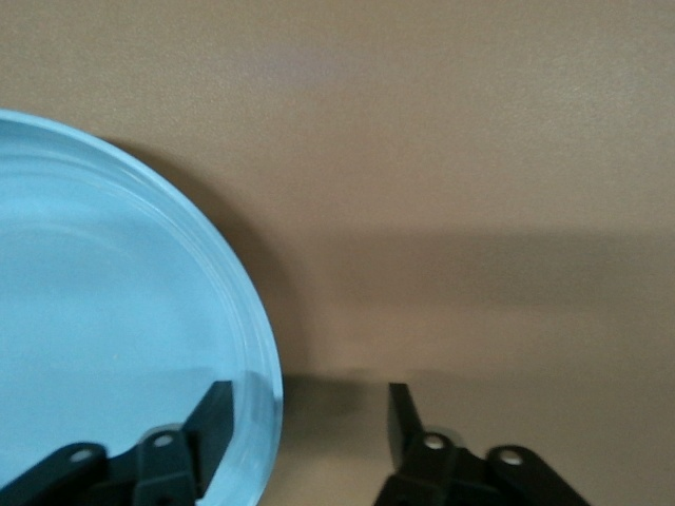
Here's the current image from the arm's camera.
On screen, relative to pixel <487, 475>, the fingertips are higher.
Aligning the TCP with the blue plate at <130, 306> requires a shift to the left.
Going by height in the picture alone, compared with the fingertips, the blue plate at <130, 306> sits higher.
